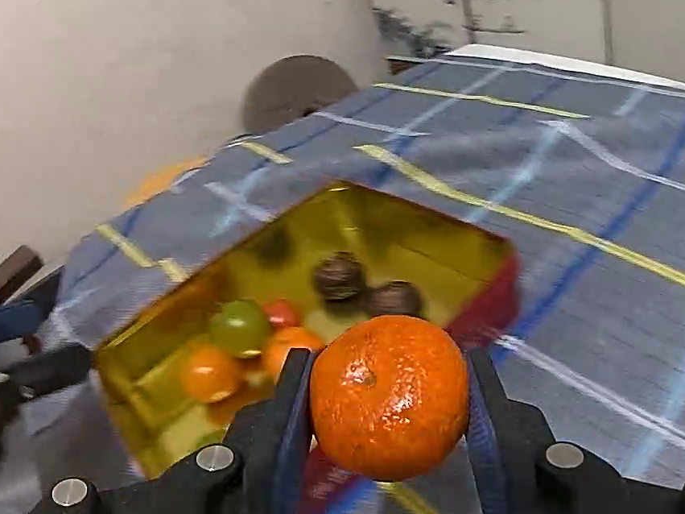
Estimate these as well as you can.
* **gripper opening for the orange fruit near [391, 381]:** 3.3 centimetres
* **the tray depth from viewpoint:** 33.6 centimetres
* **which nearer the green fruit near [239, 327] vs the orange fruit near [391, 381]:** the orange fruit
